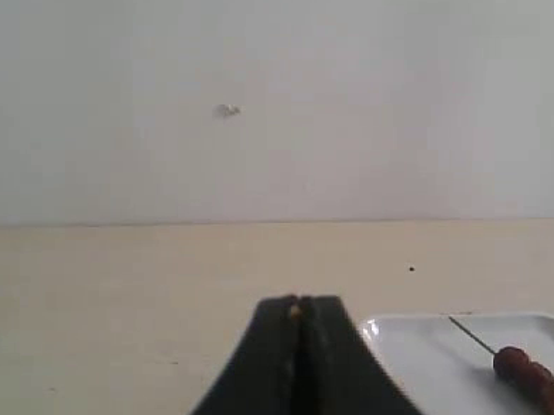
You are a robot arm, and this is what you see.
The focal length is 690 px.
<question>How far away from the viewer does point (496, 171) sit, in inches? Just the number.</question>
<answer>31.3</answer>
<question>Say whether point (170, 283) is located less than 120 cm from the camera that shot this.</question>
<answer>yep</answer>
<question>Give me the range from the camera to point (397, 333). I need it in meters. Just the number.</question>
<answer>0.569</answer>
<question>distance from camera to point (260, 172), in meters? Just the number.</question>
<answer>0.722</answer>
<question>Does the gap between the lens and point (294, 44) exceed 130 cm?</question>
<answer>nope</answer>
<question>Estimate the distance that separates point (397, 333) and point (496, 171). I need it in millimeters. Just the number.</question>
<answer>309</answer>
